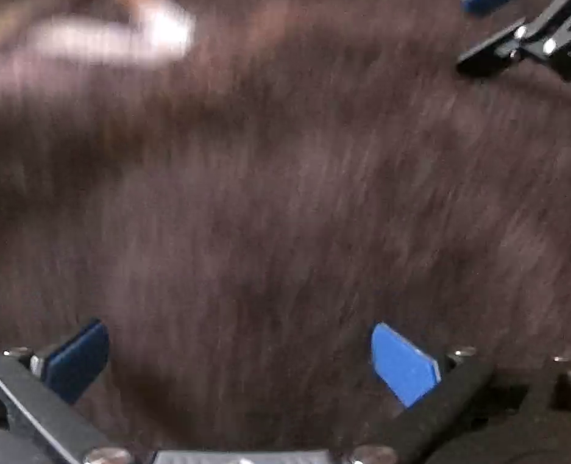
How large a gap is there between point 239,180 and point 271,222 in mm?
27

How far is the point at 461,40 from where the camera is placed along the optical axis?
237mm

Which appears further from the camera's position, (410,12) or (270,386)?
(410,12)

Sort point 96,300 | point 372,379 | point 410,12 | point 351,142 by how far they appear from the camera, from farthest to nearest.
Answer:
point 410,12 → point 351,142 → point 96,300 → point 372,379

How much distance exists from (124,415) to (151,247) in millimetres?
70

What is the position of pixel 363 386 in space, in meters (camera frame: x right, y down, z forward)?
(0.027, 0.051, 0.145)

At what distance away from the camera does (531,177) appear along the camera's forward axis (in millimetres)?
182

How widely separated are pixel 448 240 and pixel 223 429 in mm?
108

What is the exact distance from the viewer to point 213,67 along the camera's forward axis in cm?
23.6

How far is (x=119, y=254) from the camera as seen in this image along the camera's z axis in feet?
0.596

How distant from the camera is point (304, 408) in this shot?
143mm

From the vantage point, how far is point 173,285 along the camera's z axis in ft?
0.566

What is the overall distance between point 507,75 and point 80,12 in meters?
0.285

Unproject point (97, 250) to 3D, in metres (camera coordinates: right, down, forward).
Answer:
(-0.080, 0.009, 0.184)

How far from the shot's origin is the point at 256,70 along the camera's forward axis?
233 millimetres

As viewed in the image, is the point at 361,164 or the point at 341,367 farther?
the point at 361,164

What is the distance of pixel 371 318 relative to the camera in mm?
158

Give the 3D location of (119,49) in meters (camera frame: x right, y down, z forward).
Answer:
(-0.100, -0.112, 0.250)

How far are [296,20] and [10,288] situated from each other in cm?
21.9

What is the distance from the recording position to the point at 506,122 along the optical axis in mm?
200

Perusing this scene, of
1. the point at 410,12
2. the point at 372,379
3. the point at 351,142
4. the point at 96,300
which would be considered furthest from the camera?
the point at 410,12

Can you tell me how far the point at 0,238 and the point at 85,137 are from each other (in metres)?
0.066
